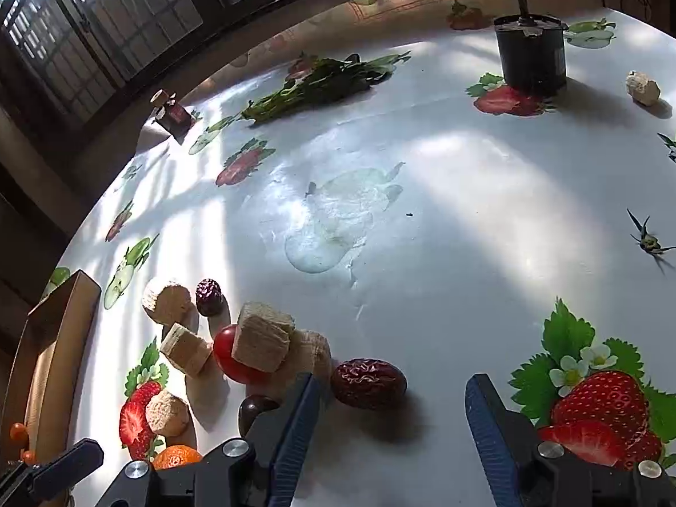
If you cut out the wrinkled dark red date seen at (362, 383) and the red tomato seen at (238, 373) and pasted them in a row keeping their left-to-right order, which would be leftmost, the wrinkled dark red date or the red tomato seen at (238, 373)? The red tomato
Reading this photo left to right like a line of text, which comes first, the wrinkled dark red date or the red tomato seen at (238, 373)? The red tomato
